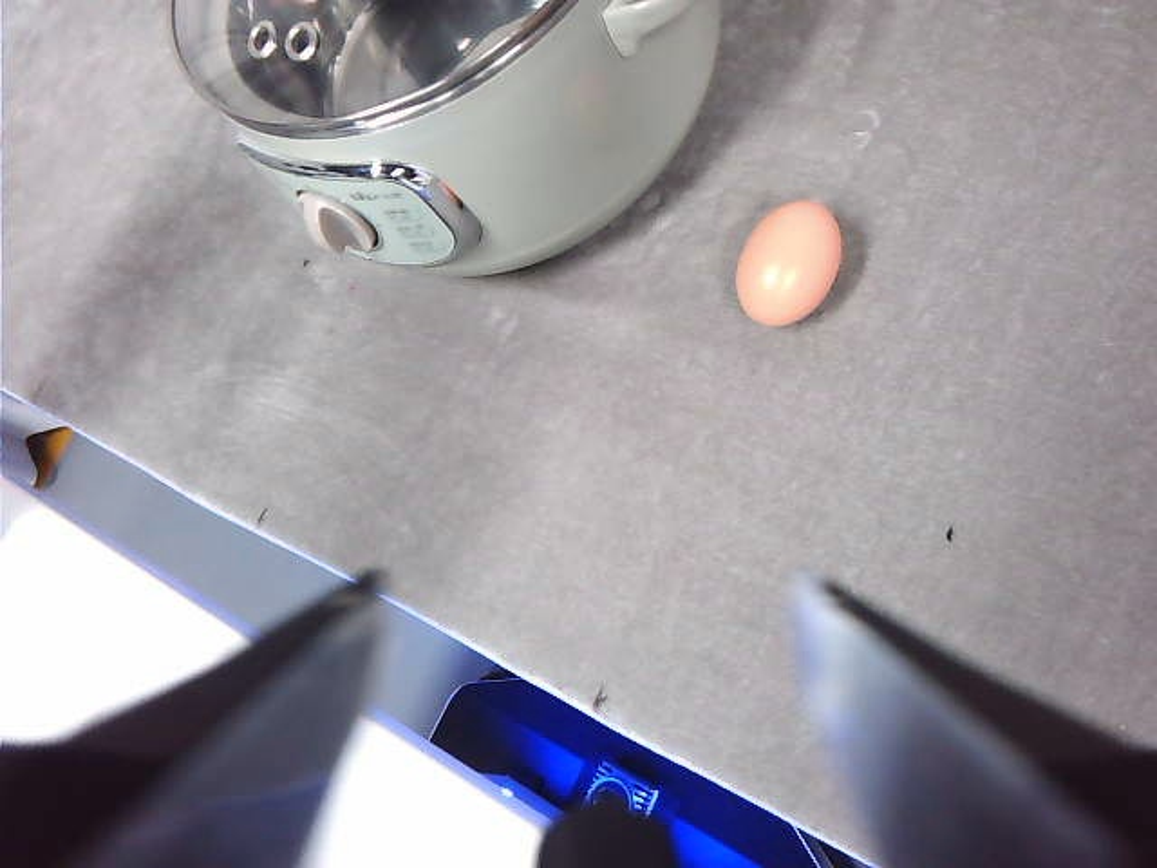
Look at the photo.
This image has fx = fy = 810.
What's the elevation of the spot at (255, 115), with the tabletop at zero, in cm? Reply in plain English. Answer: Its height is 12.7 centimetres.
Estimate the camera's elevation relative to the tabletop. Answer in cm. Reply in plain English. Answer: It's 35.7 centimetres up.
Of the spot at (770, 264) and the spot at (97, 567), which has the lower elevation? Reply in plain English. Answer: It's the spot at (97, 567).
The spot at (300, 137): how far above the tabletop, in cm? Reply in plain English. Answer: It's 13.3 centimetres up.
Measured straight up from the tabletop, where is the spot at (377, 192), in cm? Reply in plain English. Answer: It's 10.7 centimetres up.
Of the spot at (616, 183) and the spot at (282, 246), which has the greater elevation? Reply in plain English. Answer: The spot at (616, 183) is higher.
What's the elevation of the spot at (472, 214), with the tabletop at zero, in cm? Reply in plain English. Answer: It's 7.7 centimetres up.
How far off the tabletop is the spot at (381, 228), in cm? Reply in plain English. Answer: It's 8.3 centimetres up.
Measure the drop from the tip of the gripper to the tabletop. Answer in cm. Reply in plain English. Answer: I'd estimate 23.0 centimetres.
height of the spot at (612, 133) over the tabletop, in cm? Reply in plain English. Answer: Its height is 7.2 centimetres.
